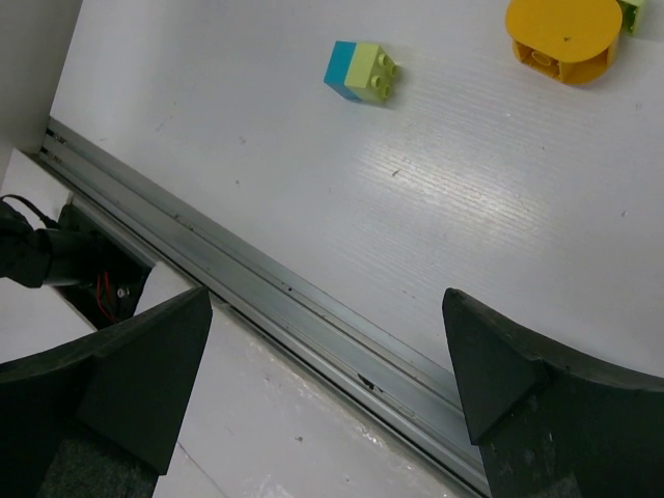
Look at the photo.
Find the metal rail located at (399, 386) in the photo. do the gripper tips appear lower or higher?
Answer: higher
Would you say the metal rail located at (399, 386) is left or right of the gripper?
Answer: right
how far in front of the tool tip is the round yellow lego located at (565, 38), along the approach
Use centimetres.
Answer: 15.2cm
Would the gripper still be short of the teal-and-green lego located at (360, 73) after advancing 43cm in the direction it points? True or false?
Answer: false
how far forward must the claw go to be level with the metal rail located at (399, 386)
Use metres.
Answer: 0.031m
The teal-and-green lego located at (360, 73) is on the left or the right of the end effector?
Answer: right
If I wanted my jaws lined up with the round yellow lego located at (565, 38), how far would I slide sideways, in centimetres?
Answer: 13.0cm right
